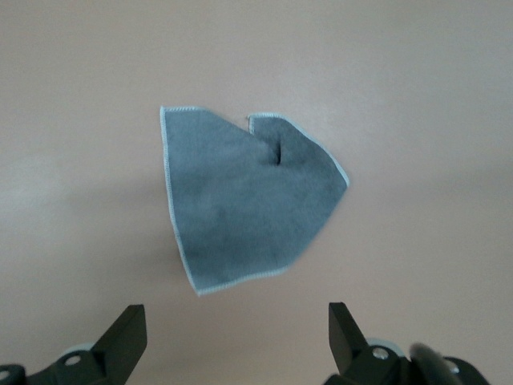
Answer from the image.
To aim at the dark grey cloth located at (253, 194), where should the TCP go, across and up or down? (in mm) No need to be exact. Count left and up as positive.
(-7, 32)
